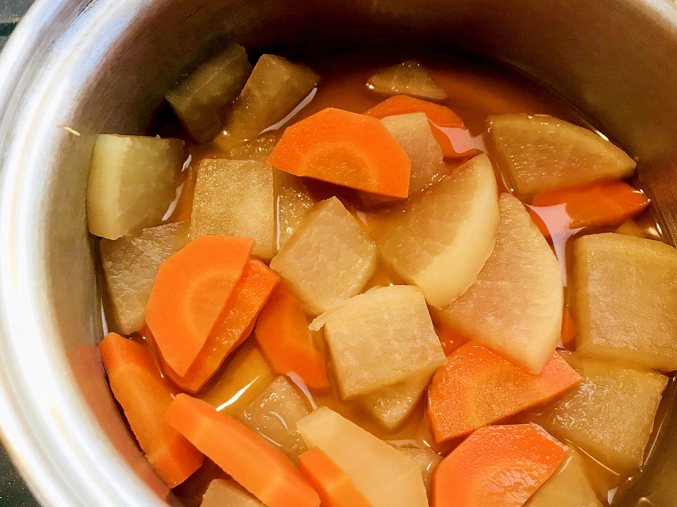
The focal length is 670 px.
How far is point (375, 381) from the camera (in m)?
0.174
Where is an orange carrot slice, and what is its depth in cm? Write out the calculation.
Position in the image: (147, 407)
Endpoints: (111, 333), (182, 480)
Size in pixels = √((182 - 111)² + (480 - 333)²) = 163 px
Physical size ≈ 4.2 cm
Distance from the camera = focal length · physical size / size in pixels = 670 · 4.2 / 163 = 17.3 cm
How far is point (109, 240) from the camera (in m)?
0.184
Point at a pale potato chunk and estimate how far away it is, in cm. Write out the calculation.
Position in the image: (514, 293)
Endpoints: (509, 357), (519, 201)
Size in pixels = √((519 - 509)² + (357 - 201)²) = 156 px
Physical size ≈ 4.3 cm
Distance from the camera = focal length · physical size / size in pixels = 670 · 4.3 / 156 = 18.5 cm
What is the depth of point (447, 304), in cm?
18.6
